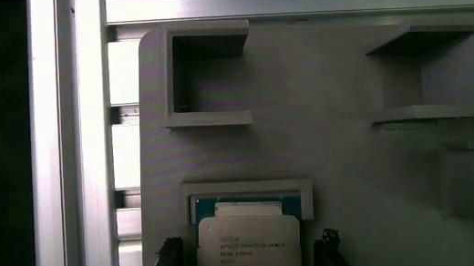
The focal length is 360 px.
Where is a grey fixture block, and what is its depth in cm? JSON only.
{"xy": [437, 68], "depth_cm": 16.0}
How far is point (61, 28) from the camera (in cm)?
17.4
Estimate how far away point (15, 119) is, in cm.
98.5
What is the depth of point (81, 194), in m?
0.171
